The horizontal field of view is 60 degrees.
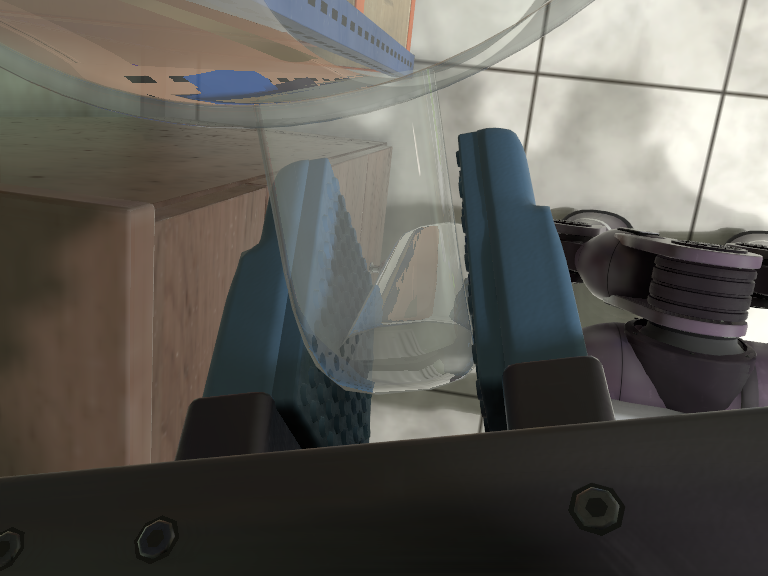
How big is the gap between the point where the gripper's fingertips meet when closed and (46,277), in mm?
218

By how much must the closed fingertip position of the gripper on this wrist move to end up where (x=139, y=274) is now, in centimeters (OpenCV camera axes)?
(-11.1, 0.7, 15.7)

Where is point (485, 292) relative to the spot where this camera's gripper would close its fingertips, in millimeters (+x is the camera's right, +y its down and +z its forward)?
(8, 13, -41)

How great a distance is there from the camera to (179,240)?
35.0 cm

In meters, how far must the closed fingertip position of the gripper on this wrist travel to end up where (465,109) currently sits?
1.076

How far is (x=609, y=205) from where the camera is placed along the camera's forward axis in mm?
1159

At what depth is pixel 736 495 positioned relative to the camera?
0.058m

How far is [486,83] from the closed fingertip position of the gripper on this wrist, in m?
1.078

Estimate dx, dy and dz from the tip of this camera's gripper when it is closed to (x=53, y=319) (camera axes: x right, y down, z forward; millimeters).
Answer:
(-150, 27, 161)

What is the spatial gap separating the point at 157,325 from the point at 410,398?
3.284 feet

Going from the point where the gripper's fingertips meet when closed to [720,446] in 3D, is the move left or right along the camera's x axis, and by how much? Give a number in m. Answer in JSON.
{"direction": "right", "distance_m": 0.025}

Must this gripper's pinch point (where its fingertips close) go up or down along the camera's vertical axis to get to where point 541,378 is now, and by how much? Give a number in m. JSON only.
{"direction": "down", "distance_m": 0.023}

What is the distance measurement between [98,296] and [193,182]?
0.595 feet

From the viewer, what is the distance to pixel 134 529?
0.069 m

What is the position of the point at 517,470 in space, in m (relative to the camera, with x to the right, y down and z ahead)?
(0.013, 0.018, 0.064)

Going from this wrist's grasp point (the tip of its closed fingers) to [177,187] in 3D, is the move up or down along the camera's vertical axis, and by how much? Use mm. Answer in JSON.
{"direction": "up", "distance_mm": 51}

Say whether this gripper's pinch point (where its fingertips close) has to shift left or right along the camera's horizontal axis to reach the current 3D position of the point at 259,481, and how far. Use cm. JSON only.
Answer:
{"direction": "left", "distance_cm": 1.8}

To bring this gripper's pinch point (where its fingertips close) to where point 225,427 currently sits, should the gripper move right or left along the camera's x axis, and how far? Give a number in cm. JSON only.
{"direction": "left", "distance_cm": 2.5}

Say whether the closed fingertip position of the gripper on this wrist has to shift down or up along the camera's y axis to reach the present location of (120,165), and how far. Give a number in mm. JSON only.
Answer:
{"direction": "up", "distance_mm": 78}

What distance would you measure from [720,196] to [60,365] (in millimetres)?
1113
